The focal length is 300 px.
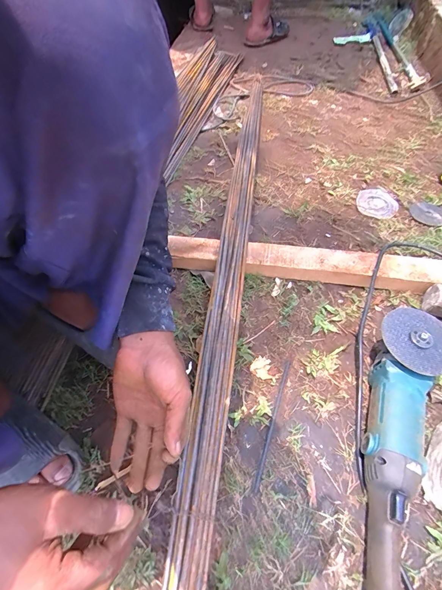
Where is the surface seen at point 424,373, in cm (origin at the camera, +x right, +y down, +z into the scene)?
(25.8, 10.0, 38.2)

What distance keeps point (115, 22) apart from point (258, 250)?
46.7 centimetres

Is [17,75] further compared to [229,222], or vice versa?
[229,222]

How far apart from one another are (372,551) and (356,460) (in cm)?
9.7

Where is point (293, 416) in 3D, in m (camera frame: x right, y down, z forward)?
(0.104, 0.173, 0.430)

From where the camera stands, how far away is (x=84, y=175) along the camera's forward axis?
15.8 cm

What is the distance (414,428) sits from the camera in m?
0.368

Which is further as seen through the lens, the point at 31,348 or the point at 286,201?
the point at 286,201

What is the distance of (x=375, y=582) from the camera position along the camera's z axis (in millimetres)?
295

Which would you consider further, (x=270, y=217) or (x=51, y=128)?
(x=270, y=217)

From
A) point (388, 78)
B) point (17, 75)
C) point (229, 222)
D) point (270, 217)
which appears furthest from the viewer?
point (388, 78)

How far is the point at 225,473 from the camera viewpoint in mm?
388

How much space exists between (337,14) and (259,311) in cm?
165.5

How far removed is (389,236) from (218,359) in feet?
1.504

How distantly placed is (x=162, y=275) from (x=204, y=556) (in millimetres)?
295

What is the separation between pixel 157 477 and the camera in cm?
31.9

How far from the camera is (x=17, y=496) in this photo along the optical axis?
0.211 m

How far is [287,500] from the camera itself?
0.369 meters

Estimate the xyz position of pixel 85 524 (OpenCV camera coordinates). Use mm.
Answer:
(-99, 167, 220)

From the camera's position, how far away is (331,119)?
91.9 cm

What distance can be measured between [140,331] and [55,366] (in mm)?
238

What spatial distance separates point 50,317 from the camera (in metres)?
0.481

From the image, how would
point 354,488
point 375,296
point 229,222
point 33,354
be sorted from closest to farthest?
point 354,488 → point 33,354 → point 375,296 → point 229,222
